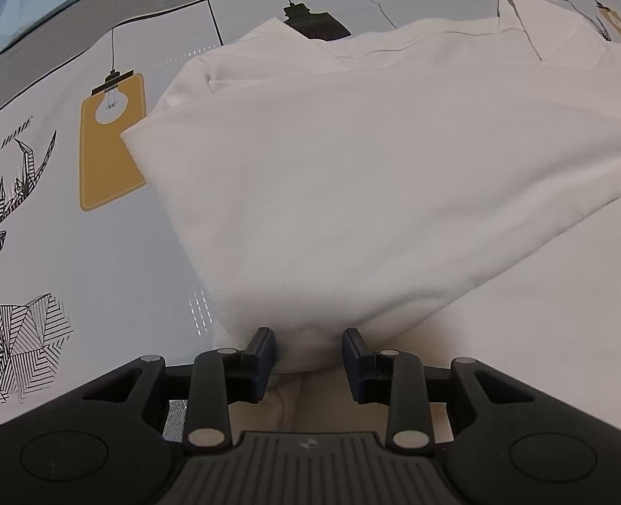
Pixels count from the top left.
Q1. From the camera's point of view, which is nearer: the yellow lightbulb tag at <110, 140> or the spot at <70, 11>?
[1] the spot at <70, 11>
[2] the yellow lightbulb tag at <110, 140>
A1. 2

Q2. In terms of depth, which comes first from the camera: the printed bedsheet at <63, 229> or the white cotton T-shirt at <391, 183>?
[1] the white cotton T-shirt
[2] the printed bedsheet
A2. 1

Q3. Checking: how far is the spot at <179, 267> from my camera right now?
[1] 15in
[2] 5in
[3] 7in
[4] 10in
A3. 3

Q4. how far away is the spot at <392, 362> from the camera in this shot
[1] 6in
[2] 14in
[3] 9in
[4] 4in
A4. 4

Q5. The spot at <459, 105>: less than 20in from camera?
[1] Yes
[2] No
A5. 1

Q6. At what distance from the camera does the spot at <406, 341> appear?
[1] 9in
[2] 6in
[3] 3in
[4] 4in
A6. 2

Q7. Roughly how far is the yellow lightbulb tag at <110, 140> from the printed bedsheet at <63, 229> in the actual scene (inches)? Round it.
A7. 3in

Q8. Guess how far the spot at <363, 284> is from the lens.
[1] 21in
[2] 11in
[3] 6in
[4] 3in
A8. 3

